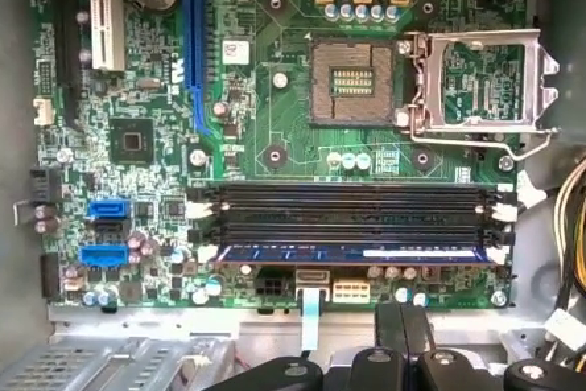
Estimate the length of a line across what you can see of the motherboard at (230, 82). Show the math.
True span: about 24.2 cm
Opposite edges: (34, 82), (535, 82)
Span in the image = 535 - 34 = 501 px
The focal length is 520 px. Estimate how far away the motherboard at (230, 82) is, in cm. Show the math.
Depth = focal length * true span / span in the image = 520 * 24.2 / 501 = 25.1 cm
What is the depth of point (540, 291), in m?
0.288
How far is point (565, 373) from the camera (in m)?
0.110
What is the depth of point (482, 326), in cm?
28.6
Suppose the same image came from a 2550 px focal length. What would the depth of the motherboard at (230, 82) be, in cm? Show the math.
Depth = focal length * true span / span in the image = 2550 * 24.2 / 501 = 123.2 cm
